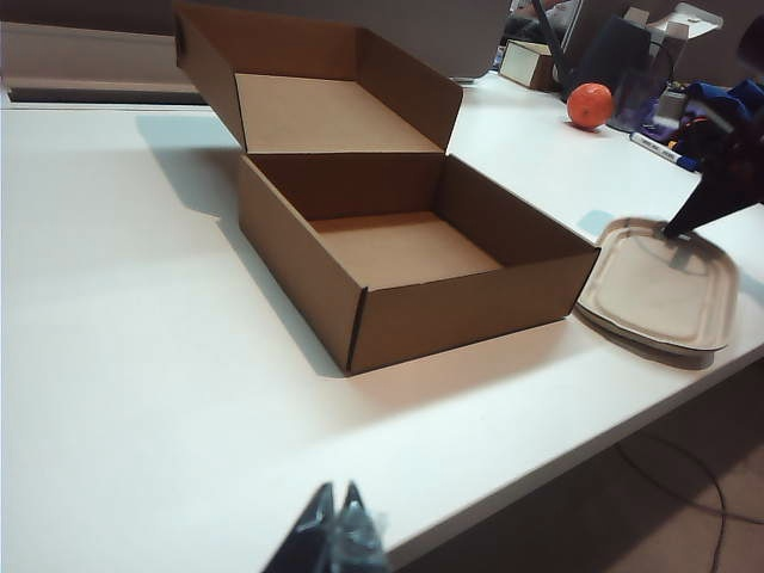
1. Any idea how wide the orange ball is?
7.8 cm
2. Is the off-white lid or the orange ball the nearer one?
the off-white lid
